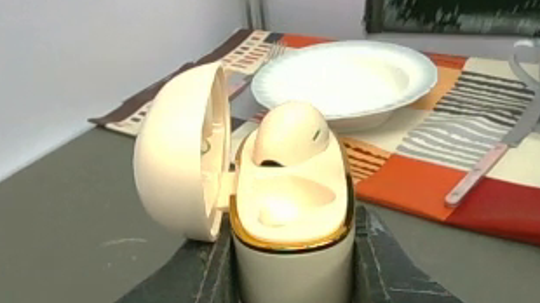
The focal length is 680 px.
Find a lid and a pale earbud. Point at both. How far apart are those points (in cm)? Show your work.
Lid: pixel (182, 154), depth ≈ 11.1 cm
Pale earbud: pixel (293, 133), depth ≈ 13.6 cm
Gap across the image ≈ 1.9 cm
Depth gap = 13.6 − 11.1 = 2.5 cm
Straight-line distance = √(gap across the image² + depth gap²) = √(1.9² + 2.5²) = 3.1 cm
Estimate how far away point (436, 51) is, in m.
0.899
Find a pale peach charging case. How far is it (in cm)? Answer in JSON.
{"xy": [286, 194], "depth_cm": 12.4}
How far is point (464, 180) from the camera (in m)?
0.633
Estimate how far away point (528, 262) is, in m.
0.538
